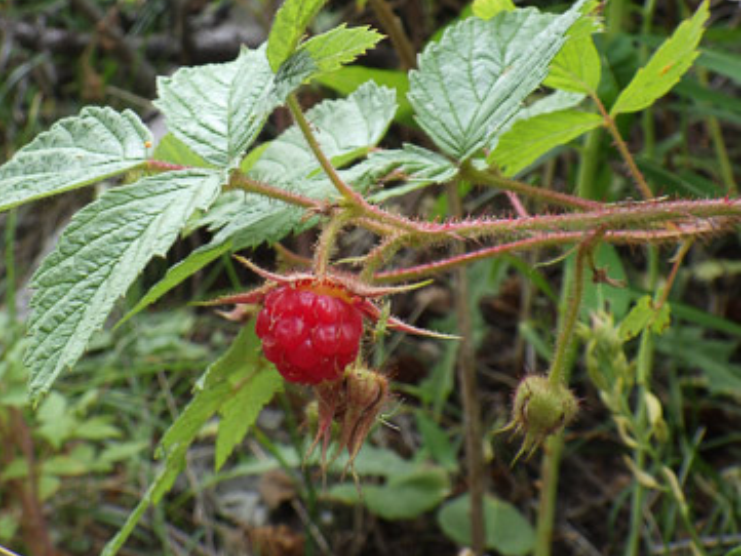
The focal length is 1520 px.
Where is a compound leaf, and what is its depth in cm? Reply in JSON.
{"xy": [37, 177], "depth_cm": 23.4}
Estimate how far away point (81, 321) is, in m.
0.218
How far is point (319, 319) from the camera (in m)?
0.222
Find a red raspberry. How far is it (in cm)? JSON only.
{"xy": [308, 333], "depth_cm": 22.1}
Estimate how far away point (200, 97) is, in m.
0.246
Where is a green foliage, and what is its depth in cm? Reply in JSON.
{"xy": [485, 76], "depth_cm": 24.6}
